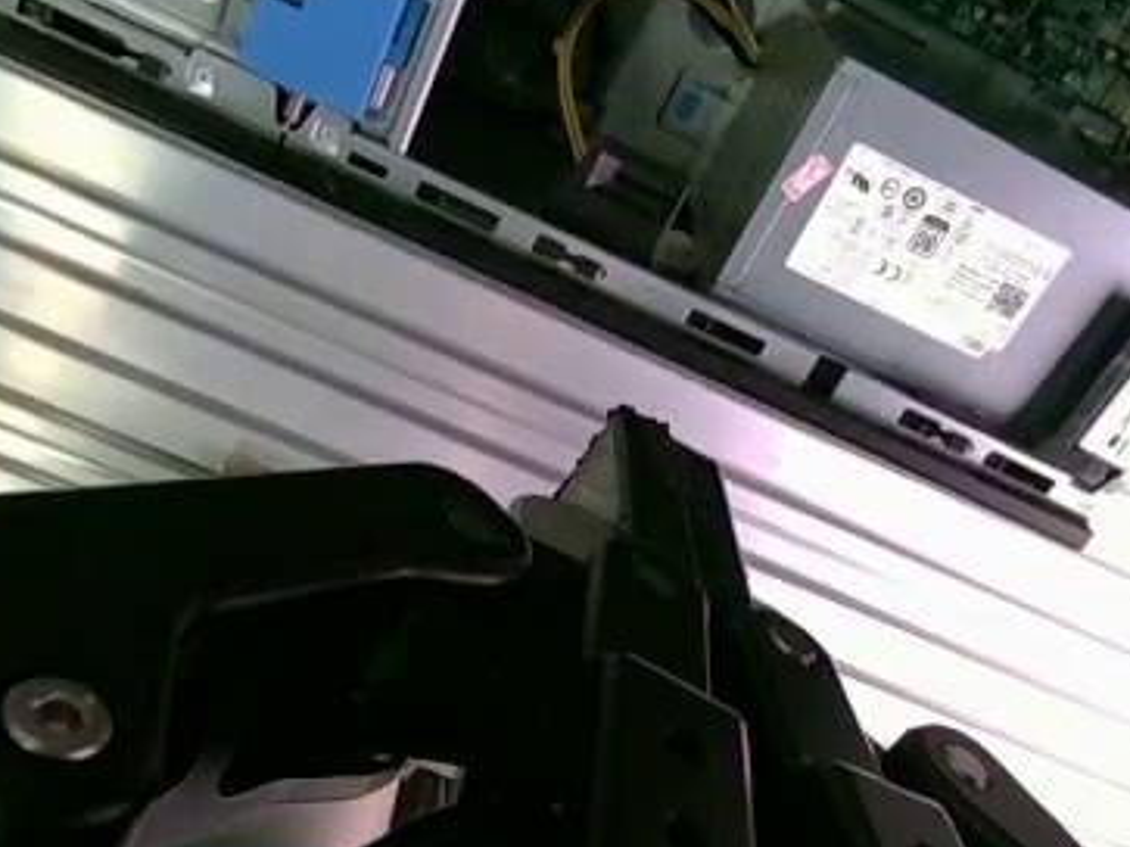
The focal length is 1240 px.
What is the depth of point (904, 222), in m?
0.38
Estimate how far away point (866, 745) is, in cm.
11.7
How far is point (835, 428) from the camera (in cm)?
40.6
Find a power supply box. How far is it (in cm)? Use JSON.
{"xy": [941, 260], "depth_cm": 38.3}
